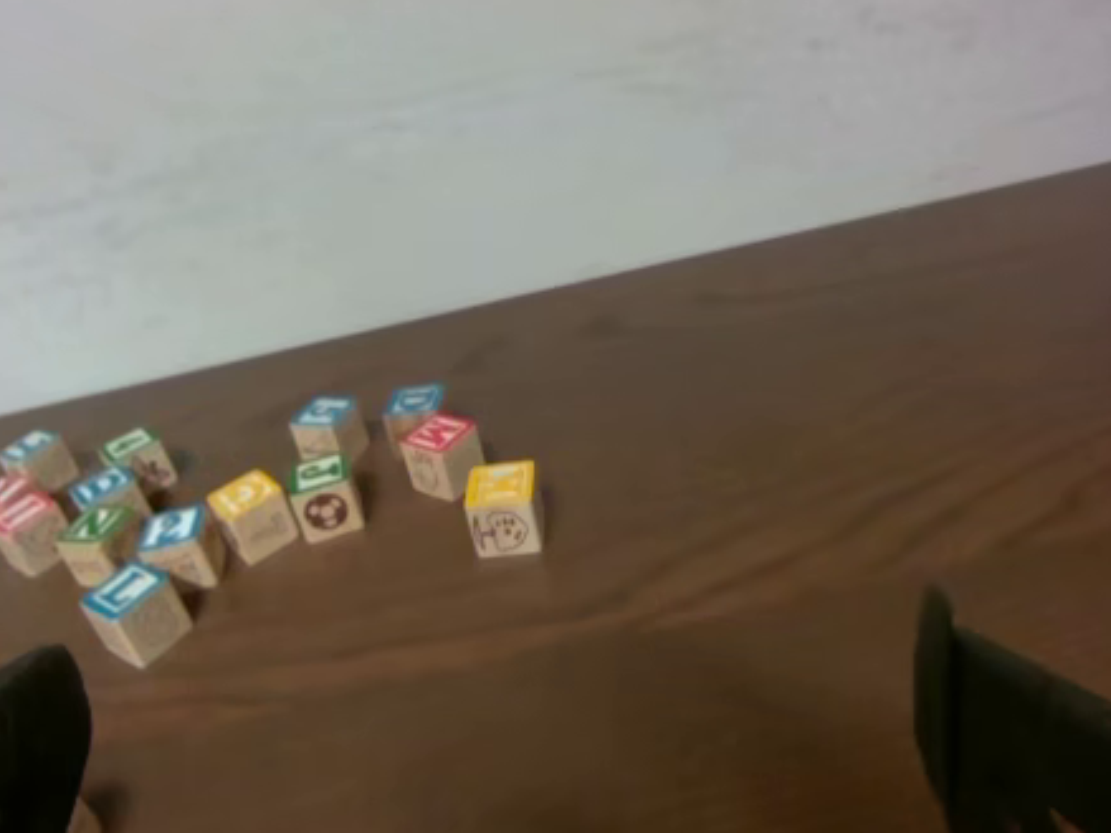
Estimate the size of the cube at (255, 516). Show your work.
Real size ≈ 3.9 cm
Edge pixels: (236, 482), (274, 550)
Size in pixels = √((274 - 236)² + (550 - 482)²) = 78 px
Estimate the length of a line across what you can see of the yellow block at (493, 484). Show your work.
Real size ≈ 3.0 cm
Edge pixels: (470, 487), (535, 480)
Size in pixels = √((535 - 470)² + (487 - 480)²) = 65 px
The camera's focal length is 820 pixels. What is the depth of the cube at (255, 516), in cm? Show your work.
Distance from the camera = focal length · real size / size in pixels = 820 · 3.9 / 78 = 41.0 cm
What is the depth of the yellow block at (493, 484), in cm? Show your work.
Distance from the camera = focal length · real size / size in pixels = 820 · 3.0 / 65 = 37.8 cm
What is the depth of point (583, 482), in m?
0.408
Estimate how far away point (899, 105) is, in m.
0.582
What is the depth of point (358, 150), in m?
0.562
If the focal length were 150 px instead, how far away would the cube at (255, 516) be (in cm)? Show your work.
Distance from the camera = focal length · real size / size in pixels = 150 · 3.9 / 78 = 7.5 cm
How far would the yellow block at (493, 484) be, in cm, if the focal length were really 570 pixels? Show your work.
Distance from the camera = focal length · real size / size in pixels = 570 · 3.0 / 65 = 26.3 cm
